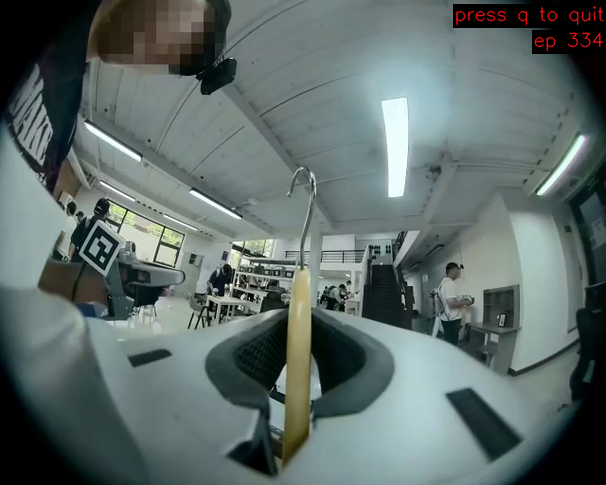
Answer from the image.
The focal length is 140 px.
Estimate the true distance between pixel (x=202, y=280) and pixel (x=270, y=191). about 5.02 metres
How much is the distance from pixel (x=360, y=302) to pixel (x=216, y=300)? about 3.83 metres
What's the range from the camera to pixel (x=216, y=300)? about 2.42 metres
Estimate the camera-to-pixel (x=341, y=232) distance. about 3.19 metres
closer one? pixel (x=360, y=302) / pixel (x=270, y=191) pixel (x=270, y=191)
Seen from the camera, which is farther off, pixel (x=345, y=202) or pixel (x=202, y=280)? pixel (x=202, y=280)
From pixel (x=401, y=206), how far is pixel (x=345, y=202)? about 1.07 metres
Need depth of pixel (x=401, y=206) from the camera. about 2.27 metres
